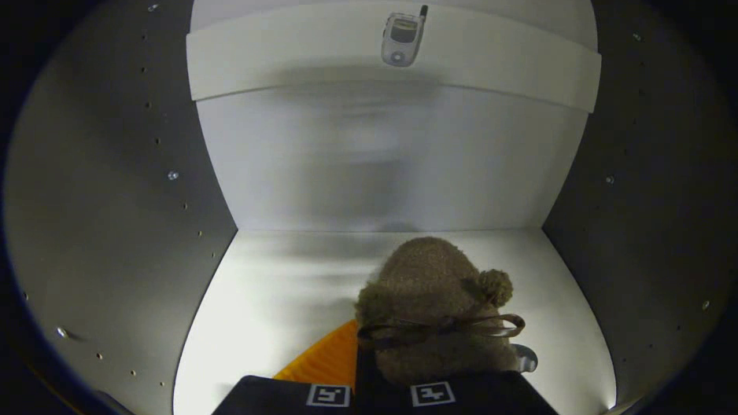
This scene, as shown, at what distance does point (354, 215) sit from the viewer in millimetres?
222

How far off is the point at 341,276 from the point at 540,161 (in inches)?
7.87

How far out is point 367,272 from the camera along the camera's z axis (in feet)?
0.630

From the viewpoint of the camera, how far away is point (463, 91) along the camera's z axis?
0.500ft

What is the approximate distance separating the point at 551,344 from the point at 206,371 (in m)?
0.234

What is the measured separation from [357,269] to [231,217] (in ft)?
0.455

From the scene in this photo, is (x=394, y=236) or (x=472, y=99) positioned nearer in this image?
(x=472, y=99)

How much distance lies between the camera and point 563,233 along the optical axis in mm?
202

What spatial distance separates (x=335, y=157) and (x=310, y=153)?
0.063ft

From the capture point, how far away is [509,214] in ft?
0.729

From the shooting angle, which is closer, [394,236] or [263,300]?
[263,300]

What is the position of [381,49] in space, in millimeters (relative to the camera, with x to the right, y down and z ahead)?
(6, -116, 135)

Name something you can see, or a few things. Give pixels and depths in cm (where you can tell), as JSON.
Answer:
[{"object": "cabinet floor", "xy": [271, 302], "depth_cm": 16.3}, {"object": "white shelf", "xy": [281, 58], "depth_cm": 13.7}, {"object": "orange sole", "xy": [326, 361]}, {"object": "brown fuzzy shoe", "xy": [426, 286]}, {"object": "white shoe cabinet", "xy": [390, 152], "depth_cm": 18.5}]

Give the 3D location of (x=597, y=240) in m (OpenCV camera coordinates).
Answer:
(0.197, 0.033, 0.156)

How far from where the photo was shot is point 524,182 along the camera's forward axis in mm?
200

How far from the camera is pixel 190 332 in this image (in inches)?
5.34

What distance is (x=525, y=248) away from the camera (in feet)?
0.677
